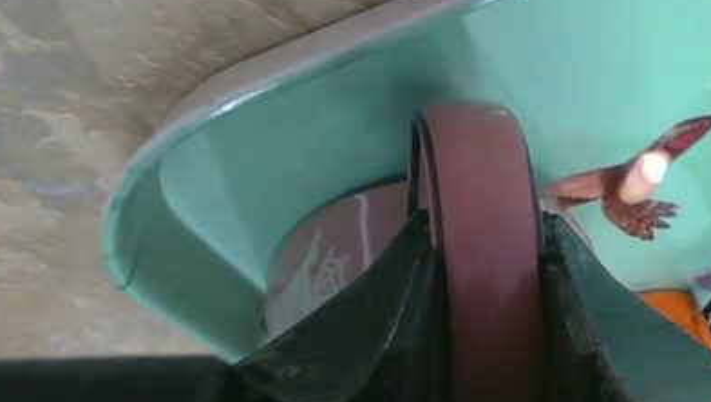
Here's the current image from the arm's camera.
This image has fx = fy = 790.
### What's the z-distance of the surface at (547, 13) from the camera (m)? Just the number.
0.150

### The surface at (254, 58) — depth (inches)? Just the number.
5.8

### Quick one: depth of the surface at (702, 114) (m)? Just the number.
0.190

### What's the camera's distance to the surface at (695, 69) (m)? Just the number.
0.174

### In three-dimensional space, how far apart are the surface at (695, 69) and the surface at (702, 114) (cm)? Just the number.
2.0

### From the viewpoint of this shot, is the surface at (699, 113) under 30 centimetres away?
yes

